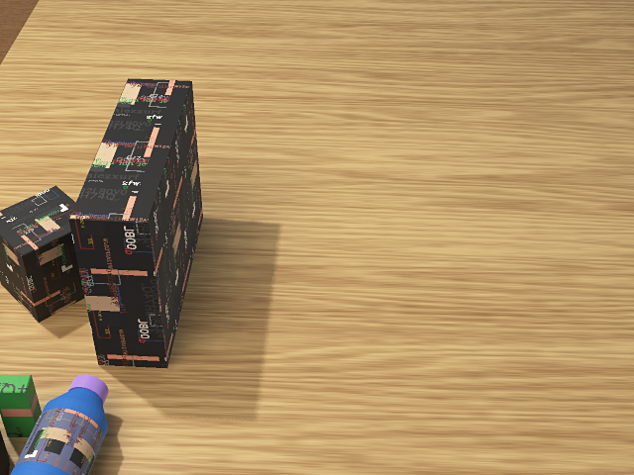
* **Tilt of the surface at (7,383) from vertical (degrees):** 90
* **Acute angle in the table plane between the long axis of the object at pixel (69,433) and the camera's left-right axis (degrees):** 81
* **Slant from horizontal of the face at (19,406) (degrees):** 90
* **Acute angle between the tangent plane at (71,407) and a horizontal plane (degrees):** 9
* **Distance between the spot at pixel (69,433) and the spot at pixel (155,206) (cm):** 18.2
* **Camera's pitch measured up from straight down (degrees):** 50
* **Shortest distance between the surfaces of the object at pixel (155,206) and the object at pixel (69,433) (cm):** 4.5
